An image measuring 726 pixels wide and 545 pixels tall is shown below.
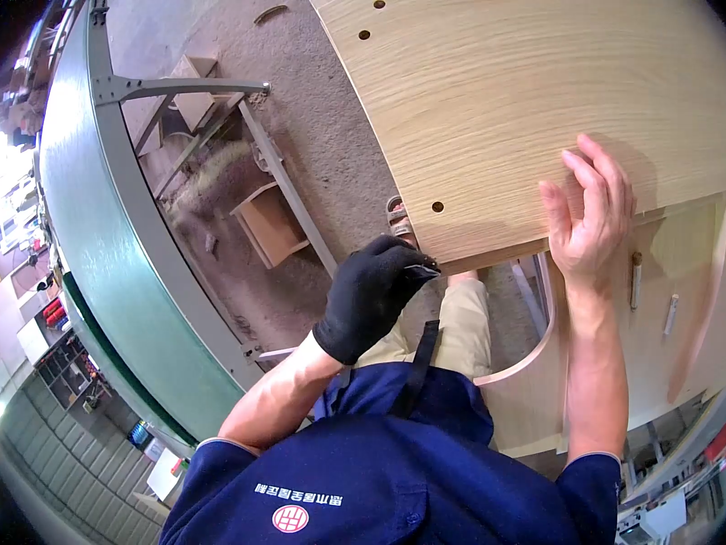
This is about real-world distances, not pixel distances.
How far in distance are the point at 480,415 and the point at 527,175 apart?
0.386 metres

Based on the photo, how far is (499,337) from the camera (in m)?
1.255

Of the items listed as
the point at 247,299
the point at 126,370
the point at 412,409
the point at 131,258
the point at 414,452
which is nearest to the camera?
the point at 414,452

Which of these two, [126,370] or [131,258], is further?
[126,370]

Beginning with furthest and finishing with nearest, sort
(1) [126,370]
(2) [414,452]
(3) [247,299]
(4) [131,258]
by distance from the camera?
(3) [247,299]
(1) [126,370]
(4) [131,258]
(2) [414,452]

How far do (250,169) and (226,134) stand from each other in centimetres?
24.5

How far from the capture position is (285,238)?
1194 mm

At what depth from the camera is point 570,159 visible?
182 millimetres

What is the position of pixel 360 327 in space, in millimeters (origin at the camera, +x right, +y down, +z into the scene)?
(-3, 51, 260)

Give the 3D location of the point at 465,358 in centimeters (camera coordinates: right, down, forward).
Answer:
(20.2, 16.9, 50.7)

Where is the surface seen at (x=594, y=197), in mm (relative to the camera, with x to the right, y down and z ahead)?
(192, -63, 168)

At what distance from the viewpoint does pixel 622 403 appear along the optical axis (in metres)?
0.193

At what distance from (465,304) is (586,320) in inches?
16.55

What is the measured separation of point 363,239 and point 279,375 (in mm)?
1008

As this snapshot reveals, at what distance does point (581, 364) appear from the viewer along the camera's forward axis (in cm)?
23.6

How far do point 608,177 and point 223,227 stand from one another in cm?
165.0

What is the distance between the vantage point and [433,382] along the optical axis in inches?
17.82

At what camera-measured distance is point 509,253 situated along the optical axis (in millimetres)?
282

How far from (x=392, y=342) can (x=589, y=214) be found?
475mm

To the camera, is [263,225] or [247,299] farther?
[247,299]

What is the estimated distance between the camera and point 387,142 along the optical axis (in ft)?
0.813

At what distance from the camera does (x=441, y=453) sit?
24.4 centimetres

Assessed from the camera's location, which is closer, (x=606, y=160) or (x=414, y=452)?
(x=606, y=160)
